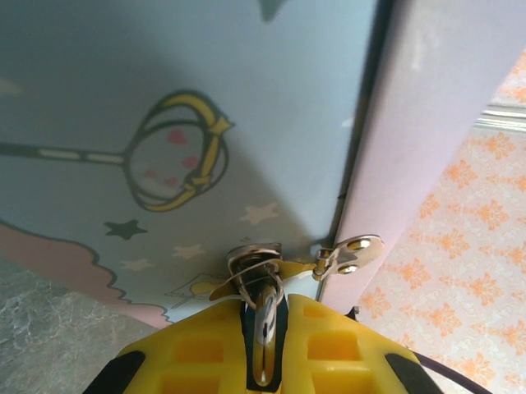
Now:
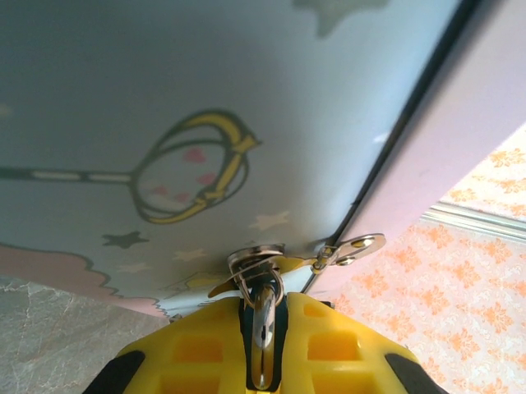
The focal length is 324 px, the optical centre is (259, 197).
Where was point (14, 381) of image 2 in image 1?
[54, 313]
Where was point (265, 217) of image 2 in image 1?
moved
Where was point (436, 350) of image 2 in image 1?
[493, 266]
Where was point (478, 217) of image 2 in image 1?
out of view
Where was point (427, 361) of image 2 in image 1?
[483, 277]
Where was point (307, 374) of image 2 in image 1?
on the gripper
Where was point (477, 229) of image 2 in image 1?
out of view
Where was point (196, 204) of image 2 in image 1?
moved
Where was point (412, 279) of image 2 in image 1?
[465, 195]
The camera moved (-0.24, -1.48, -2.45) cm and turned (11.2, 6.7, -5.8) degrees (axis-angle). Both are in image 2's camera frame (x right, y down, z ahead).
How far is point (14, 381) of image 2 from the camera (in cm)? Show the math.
Match in image 1: (54, 313)
Lens distortion: small
Corrected for the turn = (54, 313) rotated by (-11.2, -6.7, 5.8) degrees = (-44, 378)
Disparity in x = -44 - 14 = -58 px
Pixels from centre = -44 - 259 = -303 px
Depth = (focal length × move right - pixels from centre × move ahead) / disparity = (324 × (-0.24) - (-303) × (-2.45)) / (-58) = (-77.76 - 742.35) / (-58) = -820.11 / (-58) = 14.1 cm
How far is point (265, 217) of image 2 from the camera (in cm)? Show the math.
Match in image 1: it moved, so can't triangulate
Depth ≈ 6.2 cm
